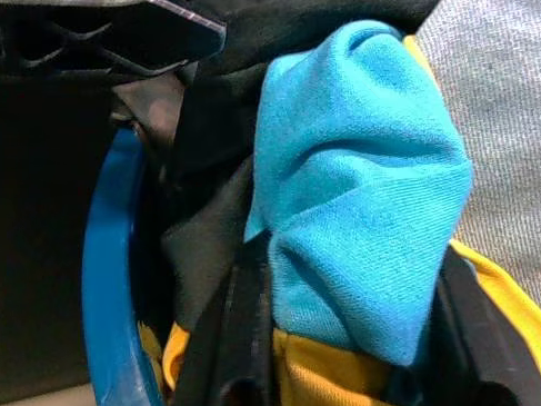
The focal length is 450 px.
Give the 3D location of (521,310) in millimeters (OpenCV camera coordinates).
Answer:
(59, 25, 104)

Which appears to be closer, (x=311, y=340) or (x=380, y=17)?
(x=311, y=340)

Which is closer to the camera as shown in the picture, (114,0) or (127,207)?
(114,0)

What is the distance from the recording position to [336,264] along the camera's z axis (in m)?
0.082

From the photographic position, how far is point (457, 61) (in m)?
0.106

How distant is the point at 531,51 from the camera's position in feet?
0.329

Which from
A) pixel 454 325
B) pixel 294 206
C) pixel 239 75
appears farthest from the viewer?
pixel 239 75

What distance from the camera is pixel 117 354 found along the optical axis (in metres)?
0.110

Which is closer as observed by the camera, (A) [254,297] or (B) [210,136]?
(A) [254,297]

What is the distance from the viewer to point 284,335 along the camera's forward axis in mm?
87

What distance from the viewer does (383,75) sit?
0.095m

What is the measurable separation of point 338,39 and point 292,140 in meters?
0.025

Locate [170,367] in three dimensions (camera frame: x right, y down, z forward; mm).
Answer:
(-24, 40, 112)

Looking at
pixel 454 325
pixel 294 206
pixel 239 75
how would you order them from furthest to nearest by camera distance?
pixel 239 75 → pixel 294 206 → pixel 454 325

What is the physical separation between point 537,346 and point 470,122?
2.15 inches

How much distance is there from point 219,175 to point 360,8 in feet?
0.207

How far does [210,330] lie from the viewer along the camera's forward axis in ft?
0.263

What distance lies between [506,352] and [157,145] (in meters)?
0.127

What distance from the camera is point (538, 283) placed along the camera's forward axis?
0.349ft

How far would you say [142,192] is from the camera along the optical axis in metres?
0.150

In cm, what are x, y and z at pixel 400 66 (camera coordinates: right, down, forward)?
(2.8, -2.9, 9.4)

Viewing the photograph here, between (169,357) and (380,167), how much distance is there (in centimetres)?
7.1

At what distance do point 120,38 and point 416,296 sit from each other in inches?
2.97
